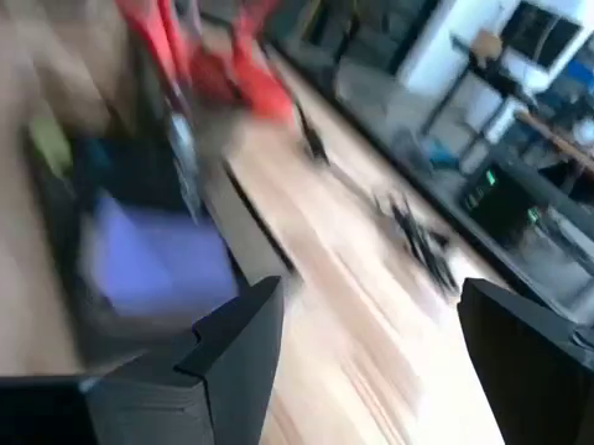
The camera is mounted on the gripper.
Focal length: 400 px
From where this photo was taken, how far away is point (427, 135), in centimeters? ~367.6cm
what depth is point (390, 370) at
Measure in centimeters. ~28.1cm
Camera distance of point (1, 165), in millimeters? ~276mm
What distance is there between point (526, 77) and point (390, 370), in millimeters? ~3334mm
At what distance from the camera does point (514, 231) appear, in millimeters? ~2701mm
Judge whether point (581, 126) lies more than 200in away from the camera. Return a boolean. false
